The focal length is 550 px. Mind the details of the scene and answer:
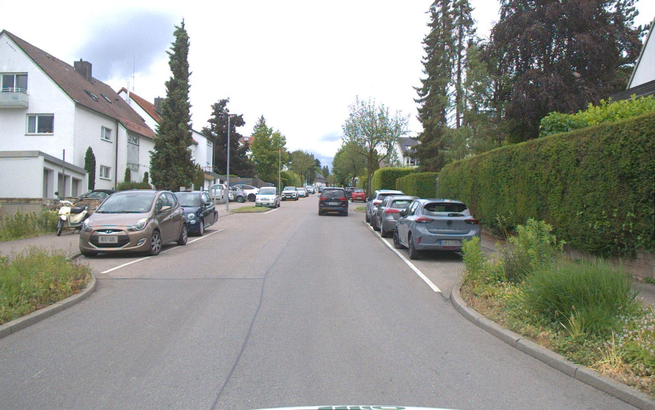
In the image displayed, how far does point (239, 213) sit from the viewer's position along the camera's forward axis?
32945 millimetres

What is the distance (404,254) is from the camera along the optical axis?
47.0 feet

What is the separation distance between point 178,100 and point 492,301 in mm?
35710

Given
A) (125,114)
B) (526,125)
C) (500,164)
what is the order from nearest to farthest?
(500,164) → (526,125) → (125,114)

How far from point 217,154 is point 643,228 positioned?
7154 centimetres

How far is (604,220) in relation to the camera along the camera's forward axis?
1064cm

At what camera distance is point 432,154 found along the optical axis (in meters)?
45.4

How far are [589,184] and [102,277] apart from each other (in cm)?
958

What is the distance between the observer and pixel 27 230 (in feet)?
57.9

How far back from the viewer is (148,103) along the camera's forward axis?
2536 inches

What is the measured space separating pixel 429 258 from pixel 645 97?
714 cm

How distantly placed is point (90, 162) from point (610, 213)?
34323 mm

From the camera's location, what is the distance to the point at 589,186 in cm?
1113

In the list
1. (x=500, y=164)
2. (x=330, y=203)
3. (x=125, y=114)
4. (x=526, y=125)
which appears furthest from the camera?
(x=125, y=114)

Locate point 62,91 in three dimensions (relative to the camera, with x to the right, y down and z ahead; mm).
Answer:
(-18061, -7009, 36799)

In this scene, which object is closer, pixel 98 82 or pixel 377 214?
pixel 377 214

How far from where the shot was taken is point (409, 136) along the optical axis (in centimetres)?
4366

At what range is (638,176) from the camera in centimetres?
961

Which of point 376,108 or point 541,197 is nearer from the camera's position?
point 541,197

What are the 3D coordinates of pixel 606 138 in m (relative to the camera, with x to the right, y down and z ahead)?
(5.22, -1.14, 10.53)

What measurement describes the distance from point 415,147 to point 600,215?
3221 cm

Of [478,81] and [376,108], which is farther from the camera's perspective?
[376,108]

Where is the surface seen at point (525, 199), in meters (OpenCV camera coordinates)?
(5.08, -0.06, 14.54)
